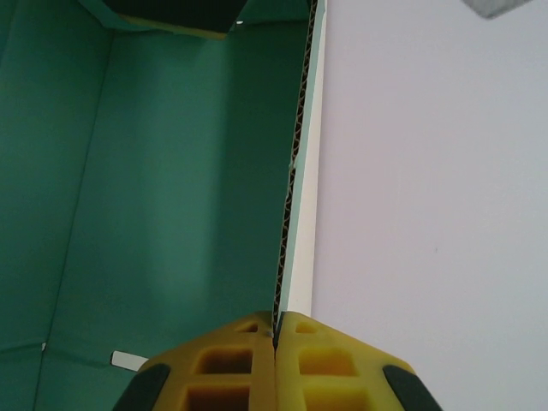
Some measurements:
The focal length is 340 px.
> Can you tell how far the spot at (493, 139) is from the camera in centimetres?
41.7 cm
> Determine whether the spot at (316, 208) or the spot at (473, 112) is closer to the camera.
the spot at (473, 112)
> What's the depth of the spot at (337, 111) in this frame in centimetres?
49.1 cm
